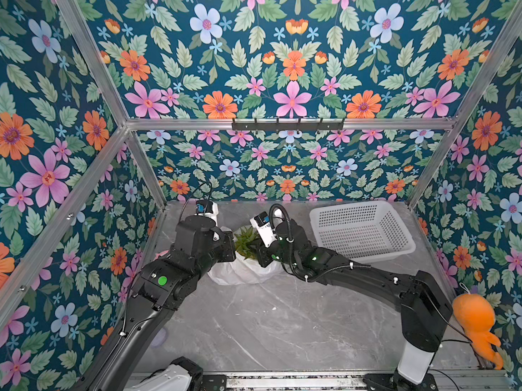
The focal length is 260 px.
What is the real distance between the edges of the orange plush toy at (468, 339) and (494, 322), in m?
0.091
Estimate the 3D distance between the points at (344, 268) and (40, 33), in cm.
91.7
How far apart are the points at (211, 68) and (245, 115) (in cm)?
18.2
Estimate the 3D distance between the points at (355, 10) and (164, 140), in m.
0.759
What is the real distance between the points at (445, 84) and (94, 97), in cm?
112.6
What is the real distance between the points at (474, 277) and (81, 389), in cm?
110.7
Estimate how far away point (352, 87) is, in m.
0.866
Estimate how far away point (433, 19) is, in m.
0.724
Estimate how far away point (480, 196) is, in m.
0.868
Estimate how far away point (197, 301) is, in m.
0.931
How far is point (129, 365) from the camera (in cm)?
40.6
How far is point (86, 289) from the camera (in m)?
0.792
